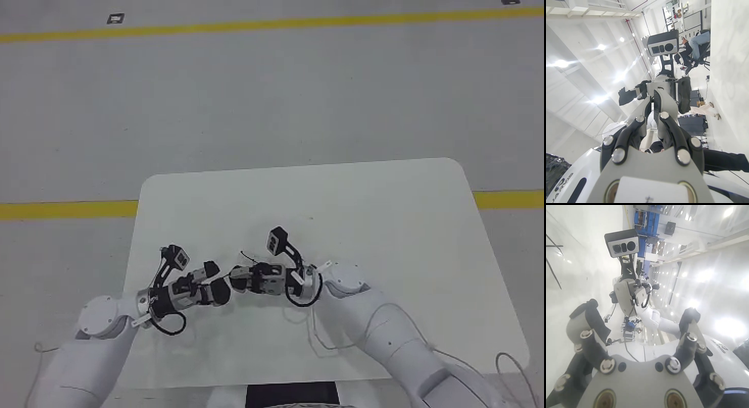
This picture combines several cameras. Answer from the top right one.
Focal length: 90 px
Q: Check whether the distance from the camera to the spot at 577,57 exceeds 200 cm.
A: yes
